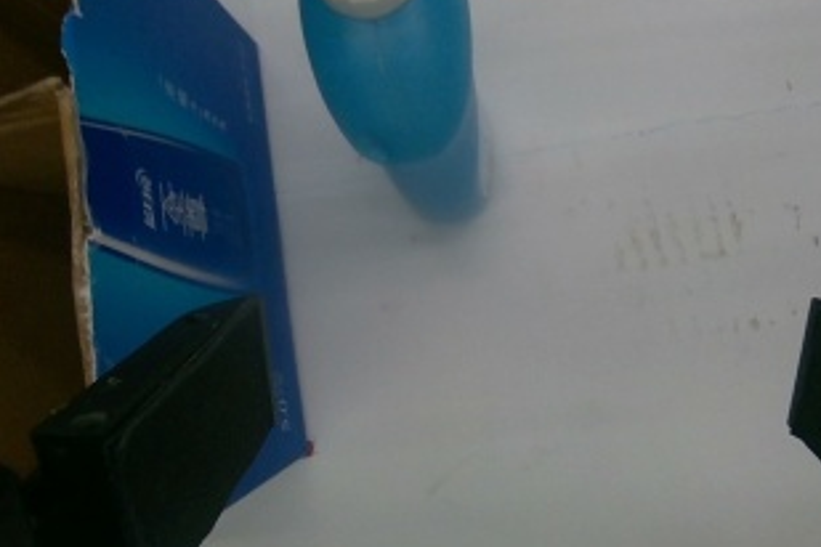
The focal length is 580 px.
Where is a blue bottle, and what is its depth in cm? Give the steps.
Pixel: (407, 86)
Edges: (322, 95), (470, 84)
Apparent size = sqrt((470 - 322)^2 + (95 - 84)^2) = 148 px
Actual size ≈ 4.9 cm
Depth = focal length * actual size / apparent size = 580 * 4.9 / 148 = 19.2 cm
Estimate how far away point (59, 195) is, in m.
0.271
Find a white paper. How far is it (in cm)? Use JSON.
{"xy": [654, 160], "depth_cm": 33.6}
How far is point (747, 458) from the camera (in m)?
0.324
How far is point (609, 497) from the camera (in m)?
0.328
